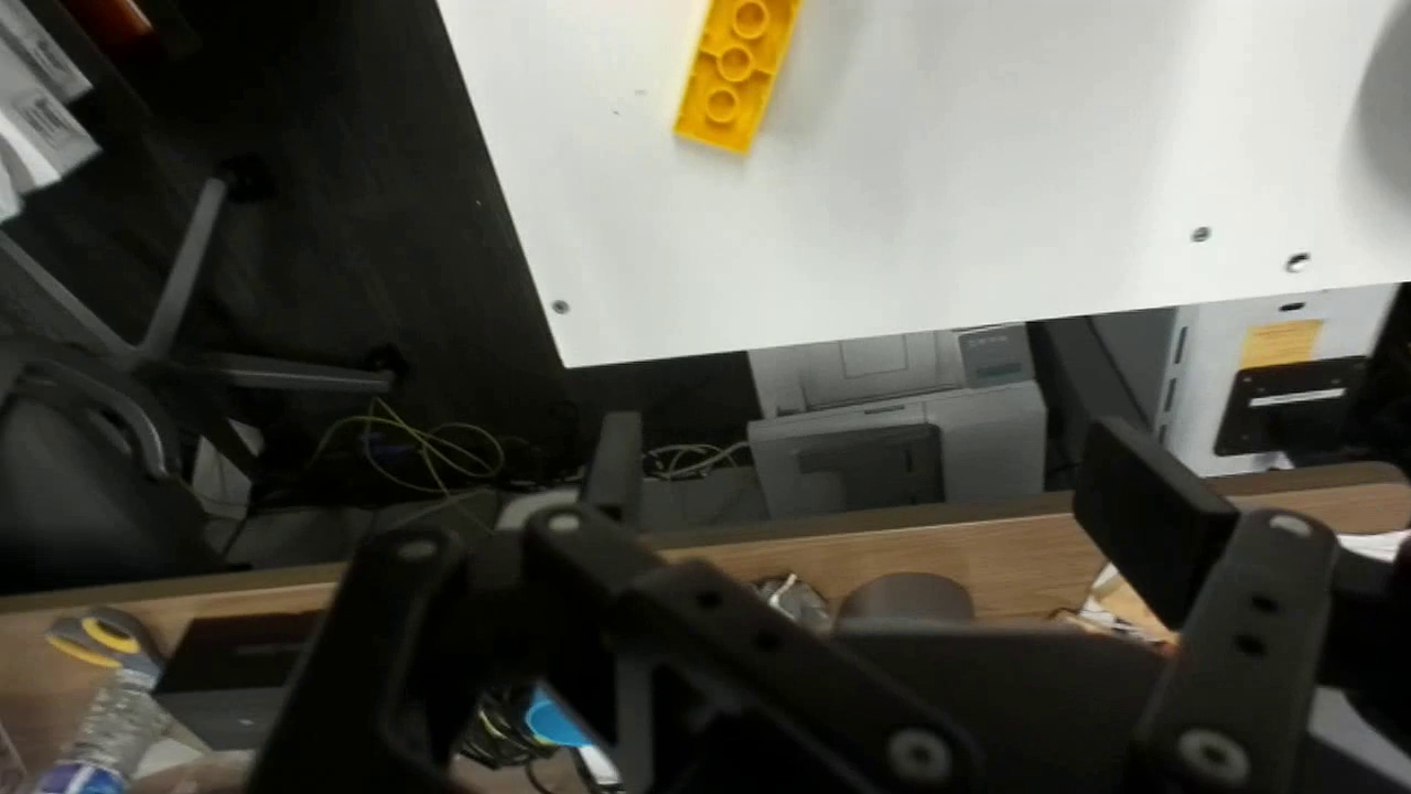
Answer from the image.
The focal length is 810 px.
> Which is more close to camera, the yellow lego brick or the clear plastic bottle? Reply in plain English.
The yellow lego brick, it seems.
